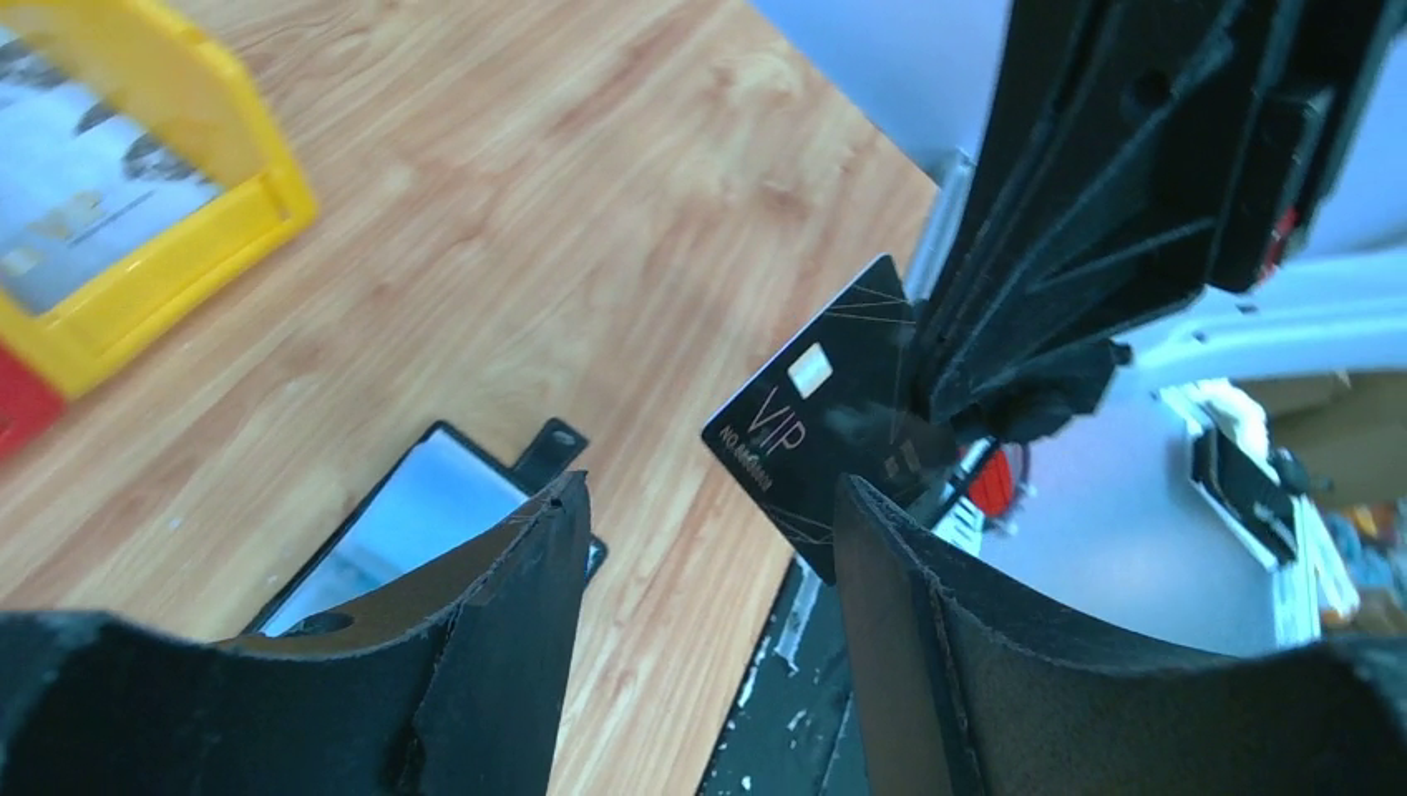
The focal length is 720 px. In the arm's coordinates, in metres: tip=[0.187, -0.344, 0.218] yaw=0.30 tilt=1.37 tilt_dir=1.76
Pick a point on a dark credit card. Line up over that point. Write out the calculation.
Dark credit card: pixel (813, 427)
Going straight down, the gripper lands at: (478, 625)
Offset right in the image ≈ 0.019 m
Offset up in the image ≈ 0.013 m
Image right, in the arm's axes = (cos(yaw), sin(yaw)) = (cos(0.30), sin(0.30)) = (0.955, 0.296)
Image up, in the arm's axes = (-sin(yaw), cos(yaw)) = (-0.296, 0.955)
Move = offset right × image right + offset up × image up = 0.019 × (0.955, 0.296) + 0.013 × (-0.296, 0.955) = (0.014, 0.018) m
New position = tip + move = (0.187, -0.344) + (0.014, 0.018) = (0.201, -0.326) m
Length of the move = √(0.014² + 0.018²) = 0.023 m
Lined up already (within 0.02 m)? 0.023 ≥ 0.02, so no
